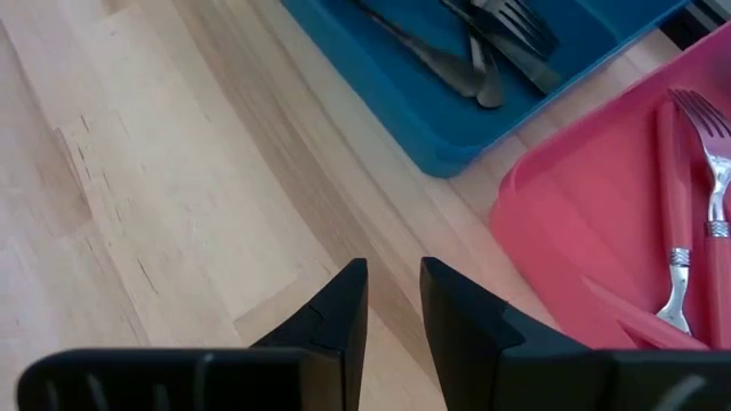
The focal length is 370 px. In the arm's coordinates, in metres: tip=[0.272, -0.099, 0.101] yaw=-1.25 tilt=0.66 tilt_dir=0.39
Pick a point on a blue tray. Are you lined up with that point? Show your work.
Blue tray: at (597, 23)
Going straight down, the gripper lands at: (392, 295)
Error right in the picture ≈ 0.147 m
Error up in the picture ≈ 0.184 m
Picture right, in the arm's axes = (cos(yaw), sin(yaw)) = (cos(-1.25), sin(-1.25)) = (0.315, -0.949)
Picture up, in the arm's axes = (-sin(yaw), cos(yaw)) = (0.949, 0.315)
Move = error right × picture right + error up × picture up = 0.147 × (0.315, -0.949) + 0.184 × (0.949, 0.315) = (0.221, -0.082) m
Goal = tip + move = (0.272, -0.099) + (0.221, -0.082) = (0.493, -0.181) m
Distance to move = √(0.221² + (-0.082)²) = 0.236 m
Lined up (within 0.02 m)? 0.236 ≥ 0.02, so no
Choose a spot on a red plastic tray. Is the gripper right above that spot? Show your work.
Red plastic tray: at (575, 215)
Going straight down, the gripper lands at: (392, 295)
Error right in the picture ≈ 0.111 m
Error up in the picture ≈ 0.048 m
Picture right, in the arm's axes = (cos(yaw), sin(yaw)) = (cos(-1.25), sin(-1.25)) = (0.315, -0.949)
Picture up, in the arm's axes = (-sin(yaw), cos(yaw)) = (0.949, 0.315)
Move = error right × picture right + error up × picture up = 0.111 × (0.315, -0.949) + 0.048 × (0.949, 0.315) = (0.081, -0.090) m
Goal = tip + move = (0.272, -0.099) + (0.081, -0.090) = (0.353, -0.189) m
Distance to move = √(0.081² + (-0.090)²) = 0.121 m
Lined up (within 0.02 m)? 0.121 ≥ 0.02, so no
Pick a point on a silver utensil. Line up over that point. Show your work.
Silver utensil: at (450, 66)
Going straight down, the gripper lands at: (392, 295)
Error right in the picture ≈ 0.042 m
Error up in the picture ≈ 0.152 m
Picture right, in the arm's axes = (cos(yaw), sin(yaw)) = (cos(-1.25), sin(-1.25)) = (0.315, -0.949)
Picture up, in the arm's axes = (-sin(yaw), cos(yaw)) = (0.949, 0.315)
Move = error right × picture right + error up × picture up = 0.042 × (0.315, -0.949) + 0.152 × (0.949, 0.315) = (0.157, 0.008) m
Goal = tip + move = (0.272, -0.099) + (0.157, 0.008) = (0.429, -0.091) m
Distance to move = √(0.157² + 0.008²) = 0.157 m
Lined up to begin with (within 0.02 m)? 0.157 ≥ 0.02, so no
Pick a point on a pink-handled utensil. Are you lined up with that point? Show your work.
Pink-handled utensil: at (674, 159)
Going straight down, the gripper lands at: (392, 295)
Error right in the picture ≈ 0.171 m
Error up in the picture ≈ 0.079 m
Picture right, in the arm's axes = (cos(yaw), sin(yaw)) = (cos(-1.25), sin(-1.25)) = (0.315, -0.949)
Picture up, in the arm's axes = (-sin(yaw), cos(yaw)) = (0.949, 0.315)
Move = error right × picture right + error up × picture up = 0.171 × (0.315, -0.949) + 0.079 × (0.949, 0.315) = (0.129, -0.137) m
Goal = tip + move = (0.272, -0.099) + (0.129, -0.137) = (0.401, -0.236) m
Distance to move = √(0.129² + (-0.137)²) = 0.188 m
Lined up (within 0.02 m)? 0.188 ≥ 0.02, so no
